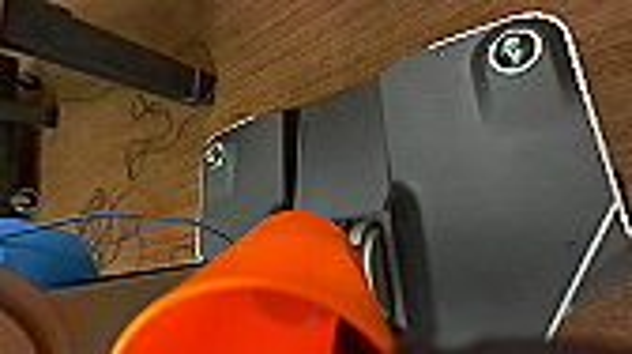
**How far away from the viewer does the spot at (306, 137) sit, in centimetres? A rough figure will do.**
65

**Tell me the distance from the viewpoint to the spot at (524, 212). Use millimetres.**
382

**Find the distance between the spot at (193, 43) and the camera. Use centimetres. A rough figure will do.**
101

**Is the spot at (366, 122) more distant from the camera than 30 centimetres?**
Yes

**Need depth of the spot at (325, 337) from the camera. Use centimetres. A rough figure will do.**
16

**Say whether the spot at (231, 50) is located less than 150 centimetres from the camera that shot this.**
Yes

